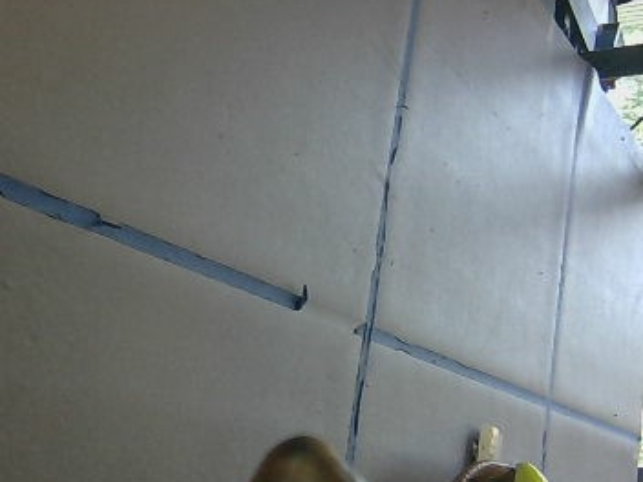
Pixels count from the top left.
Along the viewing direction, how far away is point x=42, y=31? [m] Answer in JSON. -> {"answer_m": 0.380}
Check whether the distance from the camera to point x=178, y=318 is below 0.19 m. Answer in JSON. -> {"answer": false}
